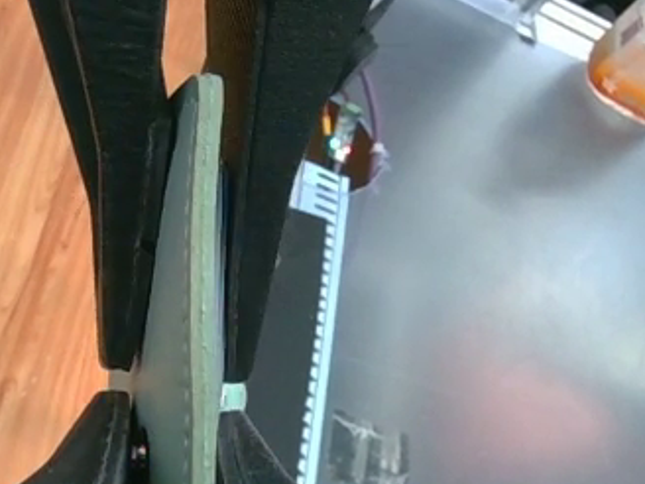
Distance from camera: which is greater, the spot at pixel (292, 465) or the spot at pixel (201, 327)? Answer in a sentence.
I think the spot at pixel (292, 465).
What's the distance from my viewpoint to the spot at pixel (56, 48)? Answer in a sentence.
It's about 0.114 m away.
Need the farther of the spot at pixel (539, 87) and the spot at pixel (109, 63) from the camera. Answer in a sentence.
The more distant is the spot at pixel (539, 87).
What's the camera depth reading for the spot at pixel (455, 8)? Answer in a sentence.
The camera is 0.870 m from the spot at pixel (455, 8).
Could you estimate how far the spot at pixel (32, 252) is from the camera? Tell me briefly.
0.505 m or so.
